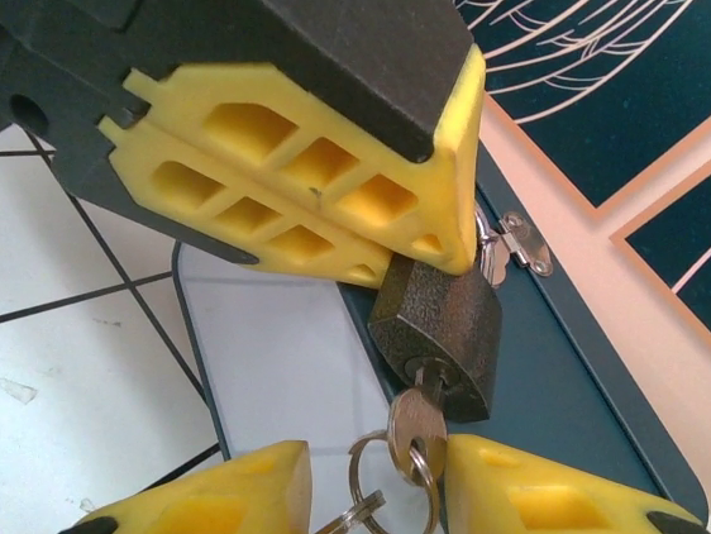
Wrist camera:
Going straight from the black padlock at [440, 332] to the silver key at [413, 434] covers 19 mm.
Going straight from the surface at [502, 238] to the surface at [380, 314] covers 66 mm.
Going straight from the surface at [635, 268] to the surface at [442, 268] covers 515 mm.
